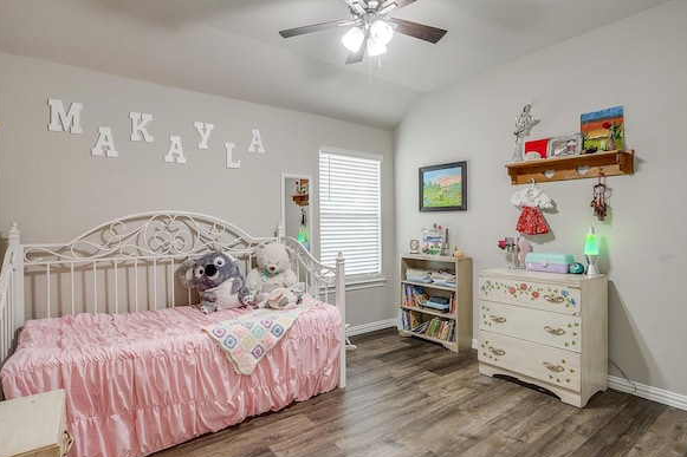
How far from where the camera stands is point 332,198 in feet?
12.4

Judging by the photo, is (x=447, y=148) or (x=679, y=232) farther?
(x=447, y=148)

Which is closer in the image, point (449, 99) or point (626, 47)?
point (626, 47)

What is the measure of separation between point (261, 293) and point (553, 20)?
278cm

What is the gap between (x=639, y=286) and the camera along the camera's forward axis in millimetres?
2517

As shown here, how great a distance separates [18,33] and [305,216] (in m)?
2.33

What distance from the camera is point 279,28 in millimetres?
2560

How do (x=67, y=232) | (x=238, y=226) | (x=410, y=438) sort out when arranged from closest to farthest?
1. (x=410, y=438)
2. (x=67, y=232)
3. (x=238, y=226)

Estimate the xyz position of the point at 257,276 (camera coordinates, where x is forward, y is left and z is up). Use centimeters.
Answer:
(296, 69, -39)

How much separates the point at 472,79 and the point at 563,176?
1232mm

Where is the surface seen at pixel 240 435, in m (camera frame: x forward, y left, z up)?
(2.05, 0.57, -1.15)

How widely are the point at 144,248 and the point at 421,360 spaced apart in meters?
2.36

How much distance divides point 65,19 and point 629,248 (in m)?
3.85

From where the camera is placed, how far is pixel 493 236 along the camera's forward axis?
3.31 m

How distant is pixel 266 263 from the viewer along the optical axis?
297cm

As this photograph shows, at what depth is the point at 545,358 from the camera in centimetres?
251

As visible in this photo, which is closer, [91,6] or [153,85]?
[91,6]

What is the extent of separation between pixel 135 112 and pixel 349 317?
262 cm

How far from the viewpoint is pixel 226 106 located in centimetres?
311

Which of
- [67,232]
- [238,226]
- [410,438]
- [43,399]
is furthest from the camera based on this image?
[238,226]

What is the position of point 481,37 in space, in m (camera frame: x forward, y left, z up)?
(2.76, -1.01, 1.40)

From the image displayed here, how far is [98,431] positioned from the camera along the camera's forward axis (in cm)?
172

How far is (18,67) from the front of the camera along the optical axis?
229 centimetres
